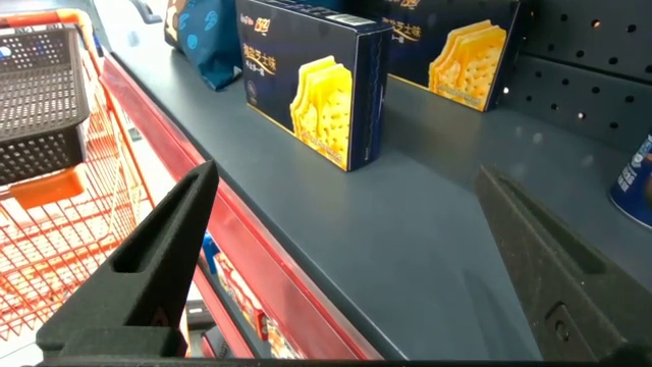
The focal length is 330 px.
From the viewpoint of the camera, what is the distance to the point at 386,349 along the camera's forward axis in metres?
0.184

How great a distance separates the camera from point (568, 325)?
0.246 ft

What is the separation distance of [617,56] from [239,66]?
405 mm

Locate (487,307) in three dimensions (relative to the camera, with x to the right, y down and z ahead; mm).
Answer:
(100, 75, 202)

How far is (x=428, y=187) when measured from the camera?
0.281 meters

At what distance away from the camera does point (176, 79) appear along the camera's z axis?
1.428 ft

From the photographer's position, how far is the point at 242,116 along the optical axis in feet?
1.192

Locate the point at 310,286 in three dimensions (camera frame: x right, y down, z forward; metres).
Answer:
(-0.010, 0.068, 0.219)

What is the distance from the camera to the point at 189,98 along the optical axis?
0.395m

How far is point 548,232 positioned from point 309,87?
23.3 cm

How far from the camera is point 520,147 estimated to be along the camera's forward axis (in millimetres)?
322

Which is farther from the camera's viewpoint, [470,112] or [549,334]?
[470,112]

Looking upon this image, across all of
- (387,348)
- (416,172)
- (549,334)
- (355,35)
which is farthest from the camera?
(416,172)

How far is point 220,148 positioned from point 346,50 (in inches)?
6.06

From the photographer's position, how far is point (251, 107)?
0.378 metres

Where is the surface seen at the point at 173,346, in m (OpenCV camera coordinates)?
(-0.028, 0.030, 0.062)

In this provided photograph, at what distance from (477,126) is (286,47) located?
0.211 m

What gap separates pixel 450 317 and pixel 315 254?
3.68 inches

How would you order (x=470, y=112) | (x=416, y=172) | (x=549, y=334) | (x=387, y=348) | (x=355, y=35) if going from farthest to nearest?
(x=470, y=112) → (x=416, y=172) → (x=355, y=35) → (x=387, y=348) → (x=549, y=334)

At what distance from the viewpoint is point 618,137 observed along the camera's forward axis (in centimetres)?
32.1

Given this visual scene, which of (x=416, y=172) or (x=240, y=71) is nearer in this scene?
(x=416, y=172)

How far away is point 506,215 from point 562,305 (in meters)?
0.031

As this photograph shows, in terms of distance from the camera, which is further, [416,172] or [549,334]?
[416,172]
